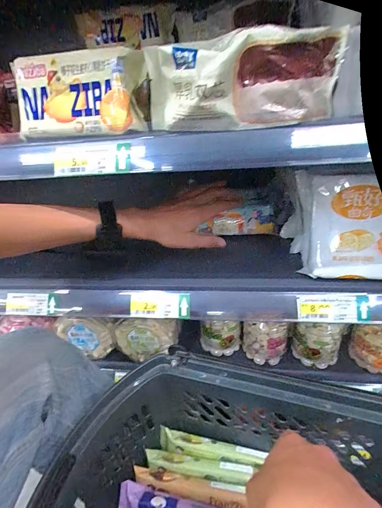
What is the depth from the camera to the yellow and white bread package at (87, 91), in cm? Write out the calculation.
Edges: (17, 98), (146, 86)
Actual size across the line of sight: about 16.3 cm
Size in the image = sqrt((146 - 17)^2 + (98 - 86)^2) = 130 px
Focal length: about 280 px
Distance from the camera = focal length * actual size / size in the image = 280 * 16.3 / 130 = 35.1 cm
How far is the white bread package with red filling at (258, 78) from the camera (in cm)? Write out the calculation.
Edges: (150, 88), (340, 68)
Actual size across the line of sight: about 21.0 cm
Size in the image = sqrt((340 - 150)^2 + (88 - 68)^2) = 191 px
Distance from the camera = focal length * actual size / size in the image = 280 * 21.0 / 191 = 30.8 cm
